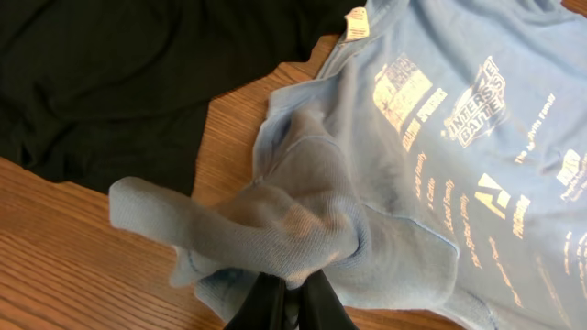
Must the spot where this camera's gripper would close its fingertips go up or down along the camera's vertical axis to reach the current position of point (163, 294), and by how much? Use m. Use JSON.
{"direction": "down", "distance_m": 0.099}

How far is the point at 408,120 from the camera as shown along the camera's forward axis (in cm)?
32.1

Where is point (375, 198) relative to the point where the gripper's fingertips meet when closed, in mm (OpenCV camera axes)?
(80, -2, 195)

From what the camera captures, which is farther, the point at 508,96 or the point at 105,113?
the point at 508,96

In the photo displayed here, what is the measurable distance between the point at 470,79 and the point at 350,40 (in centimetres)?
14.3

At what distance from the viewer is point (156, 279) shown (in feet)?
0.997

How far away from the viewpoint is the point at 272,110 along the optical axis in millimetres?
305

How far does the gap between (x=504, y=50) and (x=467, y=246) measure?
0.225 metres

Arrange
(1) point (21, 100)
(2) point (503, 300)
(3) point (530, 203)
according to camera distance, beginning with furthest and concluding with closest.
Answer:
(3) point (530, 203)
(2) point (503, 300)
(1) point (21, 100)

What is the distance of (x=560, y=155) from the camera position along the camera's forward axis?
1.107 ft

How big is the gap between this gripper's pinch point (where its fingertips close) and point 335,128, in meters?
0.209

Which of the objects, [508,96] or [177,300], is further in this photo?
[508,96]

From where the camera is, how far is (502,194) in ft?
1.085

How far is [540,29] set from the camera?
0.340m

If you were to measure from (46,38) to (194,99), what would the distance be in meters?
0.159

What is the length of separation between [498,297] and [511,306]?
0.018 metres

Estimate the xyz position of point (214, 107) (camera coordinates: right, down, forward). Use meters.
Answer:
(-0.084, -0.061, 0.312)

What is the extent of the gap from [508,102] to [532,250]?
0.168m

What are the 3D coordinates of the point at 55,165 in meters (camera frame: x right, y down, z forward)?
(-0.228, 0.000, 0.282)

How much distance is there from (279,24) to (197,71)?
0.304ft

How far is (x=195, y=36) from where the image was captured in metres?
0.285

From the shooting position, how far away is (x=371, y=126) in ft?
1.001

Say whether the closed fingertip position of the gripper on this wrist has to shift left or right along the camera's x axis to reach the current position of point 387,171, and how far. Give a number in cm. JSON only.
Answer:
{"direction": "right", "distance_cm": 9.3}

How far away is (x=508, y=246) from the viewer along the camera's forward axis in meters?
0.325

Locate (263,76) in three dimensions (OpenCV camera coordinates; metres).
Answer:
(-0.032, -0.093, 0.310)

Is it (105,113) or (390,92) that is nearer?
(105,113)

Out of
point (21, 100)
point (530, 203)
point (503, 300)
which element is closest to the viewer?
point (21, 100)
